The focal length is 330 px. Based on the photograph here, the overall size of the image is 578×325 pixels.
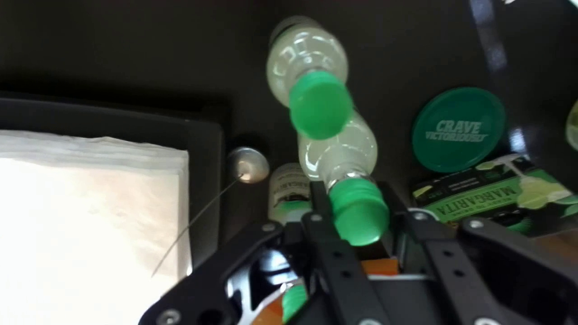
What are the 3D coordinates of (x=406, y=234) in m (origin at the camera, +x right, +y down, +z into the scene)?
(0.043, 0.026, 0.125)

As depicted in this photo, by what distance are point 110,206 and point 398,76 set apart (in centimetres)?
26.0

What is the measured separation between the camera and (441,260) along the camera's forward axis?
3.69 inches

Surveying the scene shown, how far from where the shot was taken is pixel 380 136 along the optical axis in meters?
0.323

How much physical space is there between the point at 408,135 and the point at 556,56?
0.141 m

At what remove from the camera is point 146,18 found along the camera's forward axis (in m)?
0.265

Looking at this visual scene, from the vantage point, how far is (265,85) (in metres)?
0.294

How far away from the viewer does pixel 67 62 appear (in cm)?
27.8

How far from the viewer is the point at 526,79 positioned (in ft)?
0.991

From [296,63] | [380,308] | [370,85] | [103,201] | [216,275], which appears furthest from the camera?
[370,85]

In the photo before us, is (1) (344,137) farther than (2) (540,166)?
No

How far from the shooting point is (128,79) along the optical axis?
0.287 m

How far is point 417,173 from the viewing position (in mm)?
346

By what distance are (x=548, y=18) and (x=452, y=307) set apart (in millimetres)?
310

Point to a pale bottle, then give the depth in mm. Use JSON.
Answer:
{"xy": [341, 145], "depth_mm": 176}

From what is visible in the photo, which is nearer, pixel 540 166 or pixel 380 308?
pixel 380 308

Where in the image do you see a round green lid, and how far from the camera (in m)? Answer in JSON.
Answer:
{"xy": [458, 128], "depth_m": 0.318}

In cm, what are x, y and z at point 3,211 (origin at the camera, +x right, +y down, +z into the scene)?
(-21.1, 3.5, 24.4)

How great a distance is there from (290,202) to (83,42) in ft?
0.702
